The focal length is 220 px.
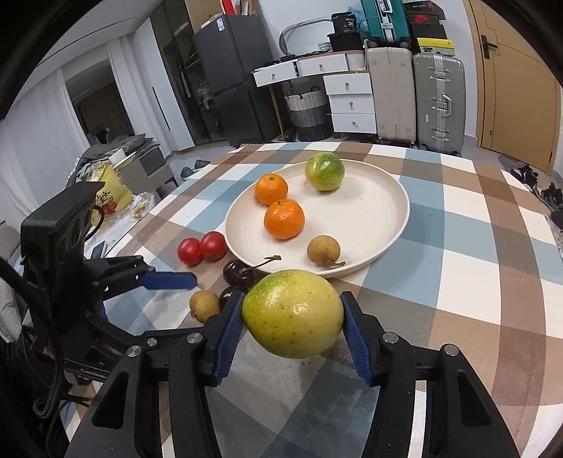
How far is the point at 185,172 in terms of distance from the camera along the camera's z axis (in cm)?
209.6

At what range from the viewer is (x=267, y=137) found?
2.192m

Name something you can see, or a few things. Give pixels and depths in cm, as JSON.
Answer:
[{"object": "white plate", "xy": [387, 218], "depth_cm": 23.9}, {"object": "green-yellow fruit", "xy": [292, 313], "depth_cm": 9.3}]

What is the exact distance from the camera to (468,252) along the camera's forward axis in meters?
0.181

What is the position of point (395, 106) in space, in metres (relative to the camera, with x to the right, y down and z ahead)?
(0.805, -1.066, 1.289)

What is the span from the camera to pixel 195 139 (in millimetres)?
2970

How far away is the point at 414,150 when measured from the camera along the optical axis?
1.200 feet

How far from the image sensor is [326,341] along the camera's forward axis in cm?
9.6

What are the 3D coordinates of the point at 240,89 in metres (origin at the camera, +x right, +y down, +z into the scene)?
(-0.548, -1.638, 1.817)

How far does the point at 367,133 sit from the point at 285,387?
1933 millimetres

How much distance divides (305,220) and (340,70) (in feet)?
5.797

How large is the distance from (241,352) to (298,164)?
0.931 ft

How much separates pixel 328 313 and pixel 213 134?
3289mm

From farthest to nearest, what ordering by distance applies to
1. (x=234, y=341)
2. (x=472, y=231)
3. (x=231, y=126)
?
(x=231, y=126) → (x=472, y=231) → (x=234, y=341)

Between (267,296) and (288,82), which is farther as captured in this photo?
(288,82)

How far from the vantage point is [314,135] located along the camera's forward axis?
192.9cm

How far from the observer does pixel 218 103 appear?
210.7cm

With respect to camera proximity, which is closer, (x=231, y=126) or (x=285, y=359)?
(x=285, y=359)
